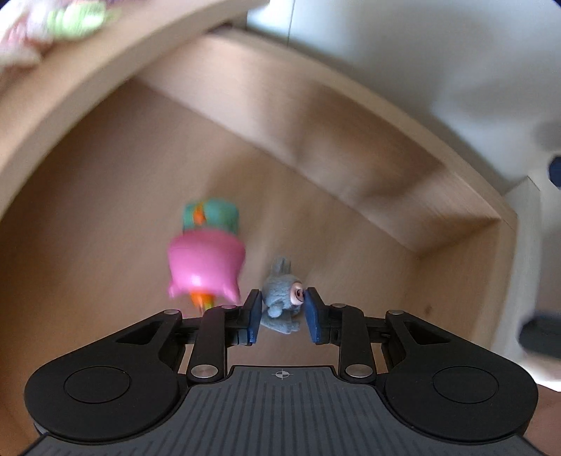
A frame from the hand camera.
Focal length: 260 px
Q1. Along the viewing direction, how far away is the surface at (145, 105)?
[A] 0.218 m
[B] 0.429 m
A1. [A]

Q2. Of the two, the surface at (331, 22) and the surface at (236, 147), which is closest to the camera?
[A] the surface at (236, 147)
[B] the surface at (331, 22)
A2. [B]

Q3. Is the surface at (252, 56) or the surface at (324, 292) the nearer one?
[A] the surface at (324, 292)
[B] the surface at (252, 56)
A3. [B]

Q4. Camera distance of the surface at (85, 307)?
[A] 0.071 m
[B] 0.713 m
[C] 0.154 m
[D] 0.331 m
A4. [C]

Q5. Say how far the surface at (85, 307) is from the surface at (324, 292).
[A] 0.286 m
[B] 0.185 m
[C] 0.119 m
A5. [B]

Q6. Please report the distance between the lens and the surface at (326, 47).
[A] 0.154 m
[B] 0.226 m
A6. [A]

